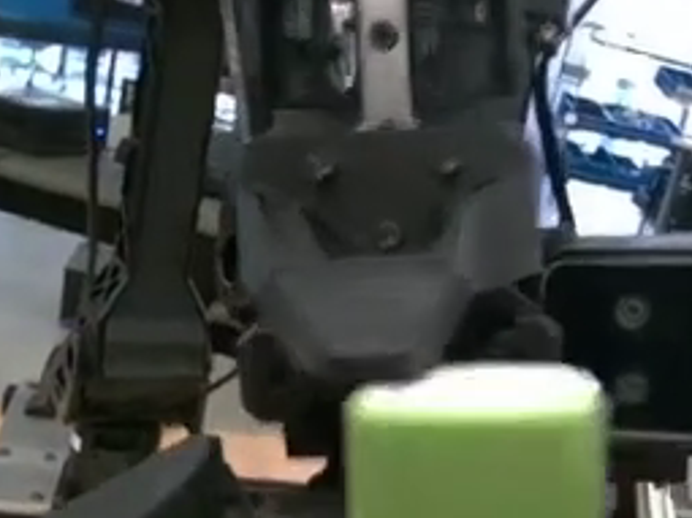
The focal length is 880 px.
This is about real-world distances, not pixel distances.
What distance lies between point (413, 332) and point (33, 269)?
12.398 ft

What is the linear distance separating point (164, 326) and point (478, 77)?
0.384 m

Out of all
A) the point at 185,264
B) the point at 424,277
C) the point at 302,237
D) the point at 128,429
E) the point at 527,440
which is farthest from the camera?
the point at 128,429

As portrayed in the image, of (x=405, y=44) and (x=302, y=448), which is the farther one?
(x=302, y=448)

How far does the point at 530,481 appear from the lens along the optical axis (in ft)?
0.307

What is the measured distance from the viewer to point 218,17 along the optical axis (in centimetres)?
49.8

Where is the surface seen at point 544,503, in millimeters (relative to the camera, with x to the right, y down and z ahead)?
(22, 27, 93)

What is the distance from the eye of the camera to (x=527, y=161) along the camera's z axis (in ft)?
0.564

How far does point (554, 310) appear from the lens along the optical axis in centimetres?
21.0

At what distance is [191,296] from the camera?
0.542 m

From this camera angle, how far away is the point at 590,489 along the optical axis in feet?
0.308

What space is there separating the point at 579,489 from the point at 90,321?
0.491m

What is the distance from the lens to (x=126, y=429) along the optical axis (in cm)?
58.1

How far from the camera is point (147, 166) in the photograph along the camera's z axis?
1.690ft

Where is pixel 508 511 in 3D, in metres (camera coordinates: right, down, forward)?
(0.018, 0.028, 0.094)

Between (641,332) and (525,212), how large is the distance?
0.054 metres

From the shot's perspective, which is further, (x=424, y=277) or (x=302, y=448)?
(x=302, y=448)

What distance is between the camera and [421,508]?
0.311ft

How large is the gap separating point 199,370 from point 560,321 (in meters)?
0.371

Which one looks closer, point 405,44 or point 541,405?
point 541,405

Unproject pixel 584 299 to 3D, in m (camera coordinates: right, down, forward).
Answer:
(0.057, 0.010, 0.208)

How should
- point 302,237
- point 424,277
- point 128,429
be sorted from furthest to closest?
point 128,429 → point 302,237 → point 424,277
